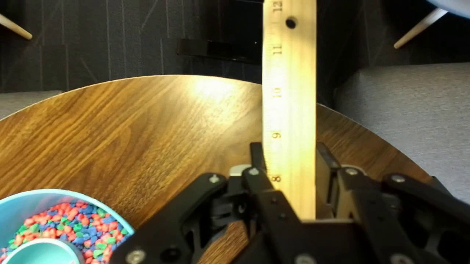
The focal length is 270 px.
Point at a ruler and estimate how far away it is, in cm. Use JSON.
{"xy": [289, 15], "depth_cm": 16.2}
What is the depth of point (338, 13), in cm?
136.3
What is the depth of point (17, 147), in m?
0.28
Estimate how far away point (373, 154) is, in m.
0.28
